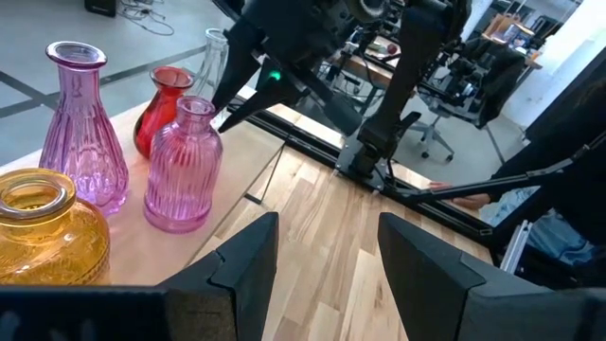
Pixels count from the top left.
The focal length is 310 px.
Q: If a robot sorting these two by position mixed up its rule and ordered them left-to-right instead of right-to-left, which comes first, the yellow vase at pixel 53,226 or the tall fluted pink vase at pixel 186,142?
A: the yellow vase
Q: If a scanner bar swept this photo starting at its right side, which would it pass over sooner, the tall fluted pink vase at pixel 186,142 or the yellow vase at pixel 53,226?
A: the tall fluted pink vase
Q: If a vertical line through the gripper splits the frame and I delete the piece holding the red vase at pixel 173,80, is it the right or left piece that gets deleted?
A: left
